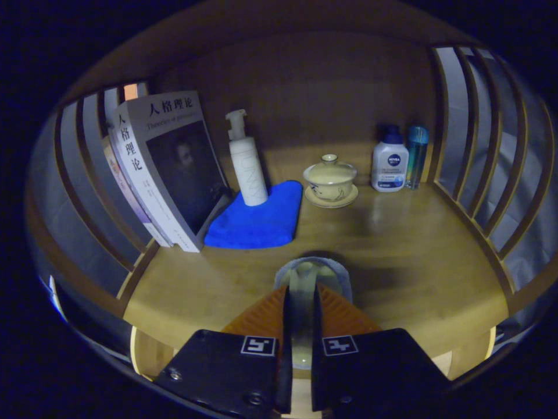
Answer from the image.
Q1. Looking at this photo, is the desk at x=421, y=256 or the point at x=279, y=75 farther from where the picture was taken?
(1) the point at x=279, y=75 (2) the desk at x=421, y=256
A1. 1

